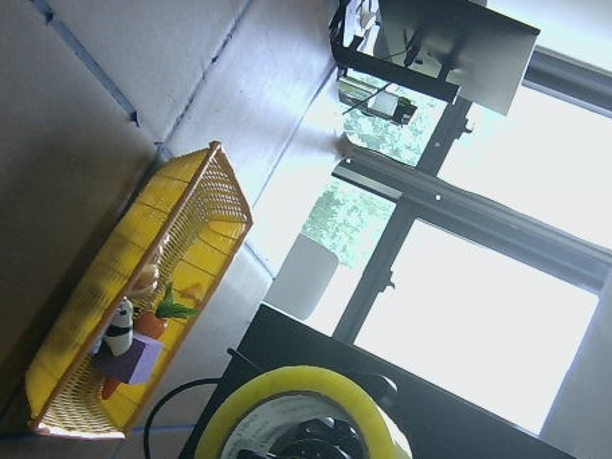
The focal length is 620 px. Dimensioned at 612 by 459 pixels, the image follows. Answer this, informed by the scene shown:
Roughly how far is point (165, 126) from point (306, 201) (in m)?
0.769

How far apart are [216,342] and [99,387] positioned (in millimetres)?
456

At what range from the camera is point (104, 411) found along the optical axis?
90.1cm

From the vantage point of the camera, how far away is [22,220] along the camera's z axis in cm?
60.9

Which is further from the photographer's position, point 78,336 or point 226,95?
point 226,95

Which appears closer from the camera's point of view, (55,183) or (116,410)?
(55,183)

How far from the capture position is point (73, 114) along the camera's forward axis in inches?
24.28

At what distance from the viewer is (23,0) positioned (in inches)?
20.00

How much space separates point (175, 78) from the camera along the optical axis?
0.758 meters

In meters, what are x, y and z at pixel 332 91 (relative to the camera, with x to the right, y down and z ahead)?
(0.056, -0.293, 1.352)

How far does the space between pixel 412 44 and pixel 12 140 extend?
3.321ft

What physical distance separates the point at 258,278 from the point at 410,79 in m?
0.554

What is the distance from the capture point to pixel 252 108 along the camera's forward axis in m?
1.004

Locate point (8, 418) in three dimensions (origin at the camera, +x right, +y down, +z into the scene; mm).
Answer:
(-347, 220, 722)

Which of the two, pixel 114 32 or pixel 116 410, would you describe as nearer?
pixel 114 32

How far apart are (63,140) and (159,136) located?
0.173 m

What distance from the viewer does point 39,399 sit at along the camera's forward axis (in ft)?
2.211

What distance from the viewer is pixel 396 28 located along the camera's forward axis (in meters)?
1.351

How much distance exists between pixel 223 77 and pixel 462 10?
0.553 metres

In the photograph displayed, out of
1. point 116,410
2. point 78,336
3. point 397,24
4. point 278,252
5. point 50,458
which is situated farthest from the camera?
point 278,252

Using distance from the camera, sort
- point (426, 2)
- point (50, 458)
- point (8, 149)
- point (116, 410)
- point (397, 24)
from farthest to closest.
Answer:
point (397, 24) > point (426, 2) > point (116, 410) > point (50, 458) > point (8, 149)

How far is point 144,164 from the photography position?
2.531 feet

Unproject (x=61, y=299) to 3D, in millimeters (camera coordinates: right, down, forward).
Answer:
(-284, 82, 725)
